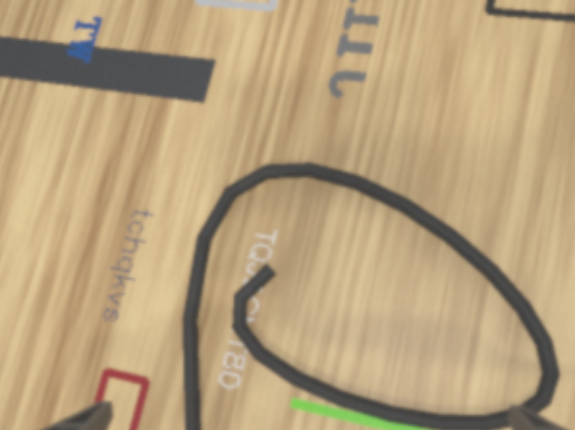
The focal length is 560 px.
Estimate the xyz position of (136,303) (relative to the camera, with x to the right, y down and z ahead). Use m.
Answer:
(-0.061, 0.038, 0.234)

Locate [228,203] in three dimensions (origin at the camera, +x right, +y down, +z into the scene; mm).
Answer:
(-23, -3, 233)

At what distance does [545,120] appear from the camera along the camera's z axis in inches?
8.54

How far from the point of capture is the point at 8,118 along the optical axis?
280mm

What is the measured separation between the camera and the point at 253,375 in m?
0.21

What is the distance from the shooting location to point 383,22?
248 millimetres

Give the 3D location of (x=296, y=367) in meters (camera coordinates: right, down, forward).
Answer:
(0.004, 0.059, 0.210)

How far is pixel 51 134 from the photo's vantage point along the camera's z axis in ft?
0.89

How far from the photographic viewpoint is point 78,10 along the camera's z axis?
290 mm

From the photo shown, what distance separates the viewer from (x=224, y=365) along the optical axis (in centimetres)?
21.7

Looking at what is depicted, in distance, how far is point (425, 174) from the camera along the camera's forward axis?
22.2 cm

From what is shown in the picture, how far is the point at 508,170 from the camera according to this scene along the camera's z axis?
214 mm
